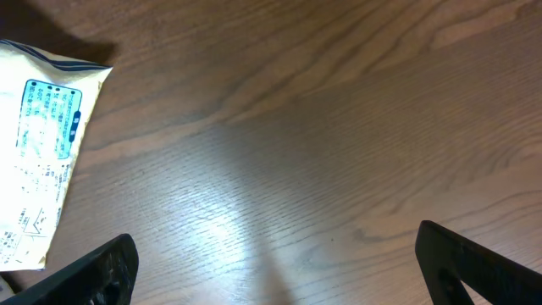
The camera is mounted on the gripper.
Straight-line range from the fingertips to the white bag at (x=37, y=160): 21.6 centimetres.
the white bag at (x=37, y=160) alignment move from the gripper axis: 18.0 centimetres to the left, 2.3 centimetres down.
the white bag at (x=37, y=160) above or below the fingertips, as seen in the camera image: Above.
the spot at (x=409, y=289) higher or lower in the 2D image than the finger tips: Lower.
